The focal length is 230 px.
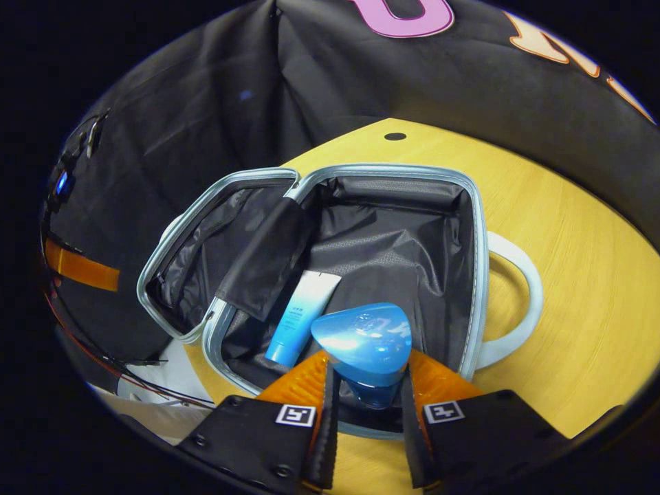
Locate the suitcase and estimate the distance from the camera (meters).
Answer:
(477, 227), 0.171 meters

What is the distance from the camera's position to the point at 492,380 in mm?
140

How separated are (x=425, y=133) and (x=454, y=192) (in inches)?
14.61

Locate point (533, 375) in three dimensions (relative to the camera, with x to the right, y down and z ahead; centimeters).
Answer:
(21.1, 15.9, 11.9)

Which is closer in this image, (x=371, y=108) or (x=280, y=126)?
(x=371, y=108)

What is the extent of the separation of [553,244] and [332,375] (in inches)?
13.59

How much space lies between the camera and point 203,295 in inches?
9.67

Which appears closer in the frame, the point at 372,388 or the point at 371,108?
the point at 372,388

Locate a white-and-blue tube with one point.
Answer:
(302, 316)

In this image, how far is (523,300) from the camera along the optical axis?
17.8 centimetres

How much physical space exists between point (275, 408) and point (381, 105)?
0.777m

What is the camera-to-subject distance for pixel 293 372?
0.102 m

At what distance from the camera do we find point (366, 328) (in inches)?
3.45

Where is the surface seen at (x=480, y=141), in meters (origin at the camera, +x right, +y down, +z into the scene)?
(0.353, -0.305, 0.392)

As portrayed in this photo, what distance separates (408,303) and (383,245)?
8.5 cm

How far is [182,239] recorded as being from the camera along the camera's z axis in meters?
0.321

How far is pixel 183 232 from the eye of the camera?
0.326 metres

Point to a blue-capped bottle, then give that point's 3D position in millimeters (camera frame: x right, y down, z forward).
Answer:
(364, 340), at (13, 44, 85)

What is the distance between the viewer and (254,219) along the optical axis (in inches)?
12.40
